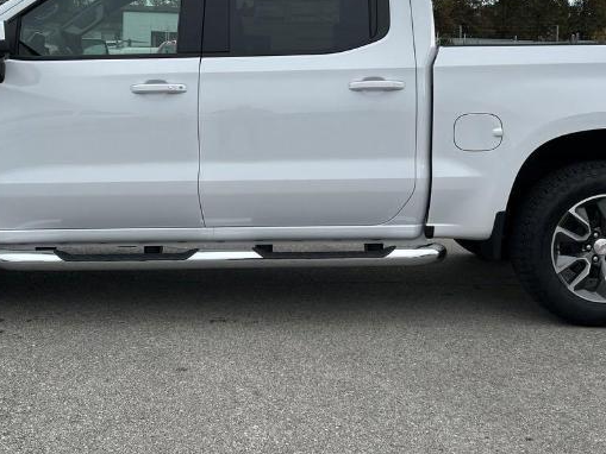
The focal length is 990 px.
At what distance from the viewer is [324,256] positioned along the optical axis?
210 inches

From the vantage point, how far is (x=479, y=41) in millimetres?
5953

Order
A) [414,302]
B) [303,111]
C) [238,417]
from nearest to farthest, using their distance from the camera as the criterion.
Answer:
[238,417] < [303,111] < [414,302]

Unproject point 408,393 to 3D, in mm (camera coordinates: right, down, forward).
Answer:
(464, 734, 4453)

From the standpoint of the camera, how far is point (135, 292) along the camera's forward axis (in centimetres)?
616

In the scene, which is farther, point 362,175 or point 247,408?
point 362,175

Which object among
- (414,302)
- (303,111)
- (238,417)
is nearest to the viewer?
(238,417)

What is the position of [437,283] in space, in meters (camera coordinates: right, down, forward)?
(0.88, 0.37, 6.58)

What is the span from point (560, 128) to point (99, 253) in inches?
98.9

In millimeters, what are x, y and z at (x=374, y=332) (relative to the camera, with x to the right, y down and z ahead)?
(381, 563, 5408)

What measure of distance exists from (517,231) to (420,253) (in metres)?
0.56

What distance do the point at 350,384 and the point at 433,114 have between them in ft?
5.01

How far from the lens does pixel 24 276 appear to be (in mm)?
6515

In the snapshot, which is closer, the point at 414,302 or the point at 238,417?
the point at 238,417

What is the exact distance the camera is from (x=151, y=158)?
5.14m

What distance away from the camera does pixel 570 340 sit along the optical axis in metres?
5.31

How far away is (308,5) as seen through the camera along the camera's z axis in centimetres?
527

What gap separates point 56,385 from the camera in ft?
14.6

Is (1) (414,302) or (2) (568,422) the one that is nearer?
(2) (568,422)

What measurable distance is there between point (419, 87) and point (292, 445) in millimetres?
2155

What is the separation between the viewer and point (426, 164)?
527 centimetres

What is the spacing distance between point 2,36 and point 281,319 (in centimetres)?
215

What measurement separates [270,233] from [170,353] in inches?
33.5
